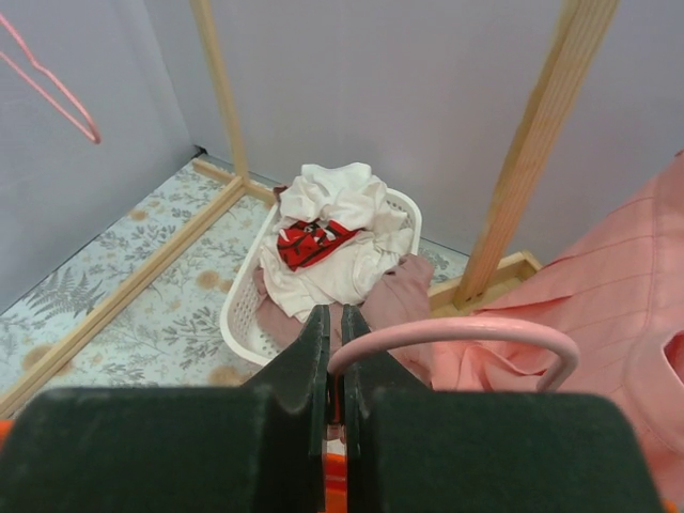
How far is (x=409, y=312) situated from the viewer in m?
0.54

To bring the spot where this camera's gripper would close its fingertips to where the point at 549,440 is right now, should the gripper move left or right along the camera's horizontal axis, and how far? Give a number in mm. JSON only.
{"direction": "right", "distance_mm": 17}

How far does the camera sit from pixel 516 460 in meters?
0.03

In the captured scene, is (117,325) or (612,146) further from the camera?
(117,325)

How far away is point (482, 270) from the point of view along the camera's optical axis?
58.3 centimetres

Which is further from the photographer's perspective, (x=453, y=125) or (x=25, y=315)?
(x=25, y=315)

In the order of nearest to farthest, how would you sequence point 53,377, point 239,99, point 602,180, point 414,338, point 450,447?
point 450,447 < point 414,338 < point 602,180 < point 53,377 < point 239,99

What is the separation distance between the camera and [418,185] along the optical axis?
2.344 feet

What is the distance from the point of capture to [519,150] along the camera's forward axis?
1.363 ft

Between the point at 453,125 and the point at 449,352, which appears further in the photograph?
the point at 453,125

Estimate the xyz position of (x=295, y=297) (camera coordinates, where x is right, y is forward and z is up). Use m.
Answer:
(-0.073, 0.653, -0.056)

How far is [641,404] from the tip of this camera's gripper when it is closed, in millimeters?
242

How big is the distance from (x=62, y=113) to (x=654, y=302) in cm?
84.0

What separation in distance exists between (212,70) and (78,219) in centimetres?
38.7

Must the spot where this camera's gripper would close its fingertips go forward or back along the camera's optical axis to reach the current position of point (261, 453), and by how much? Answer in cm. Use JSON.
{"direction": "back", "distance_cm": 11.3}

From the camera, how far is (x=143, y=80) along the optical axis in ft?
2.55

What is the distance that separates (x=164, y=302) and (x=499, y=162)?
0.56 m

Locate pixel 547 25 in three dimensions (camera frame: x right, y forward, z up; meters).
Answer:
(0.231, 0.468, 0.266)

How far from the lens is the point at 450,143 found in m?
0.63

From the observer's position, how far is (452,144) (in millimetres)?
628

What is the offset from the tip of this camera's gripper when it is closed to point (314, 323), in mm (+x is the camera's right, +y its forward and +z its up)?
(-7, -29, 1)

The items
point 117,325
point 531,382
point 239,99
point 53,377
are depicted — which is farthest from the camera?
point 239,99

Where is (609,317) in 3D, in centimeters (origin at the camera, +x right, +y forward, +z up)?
(25.9, 40.2, -5.5)

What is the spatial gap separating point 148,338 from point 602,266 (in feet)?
2.01

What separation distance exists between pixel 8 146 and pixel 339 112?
1.671ft

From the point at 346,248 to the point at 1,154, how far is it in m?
0.54

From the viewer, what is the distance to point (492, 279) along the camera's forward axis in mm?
620
